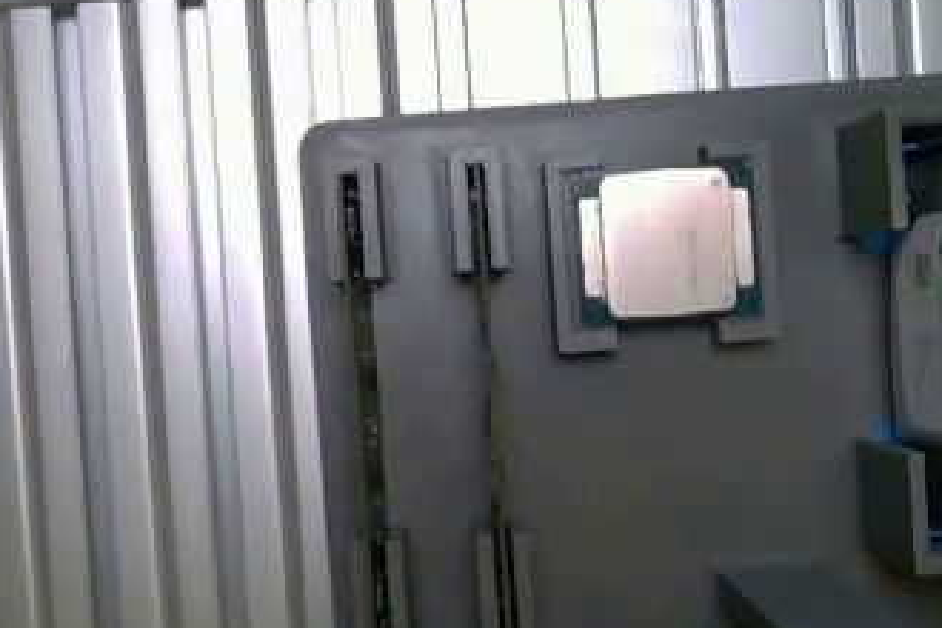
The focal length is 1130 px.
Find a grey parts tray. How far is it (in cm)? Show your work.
Pixel: (669, 449)
Edges: (324, 449), (888, 404)
Size in pixels = √((888 − 324)² + (449 − 404)²) = 566 px
Actual size ≈ 16.9 cm
Depth = focal length × actual size ÷ size in pixels = 1130 × 16.9 ÷ 566 = 33.7 cm
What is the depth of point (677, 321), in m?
0.335
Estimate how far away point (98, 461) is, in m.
0.349
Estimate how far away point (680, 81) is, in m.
0.341
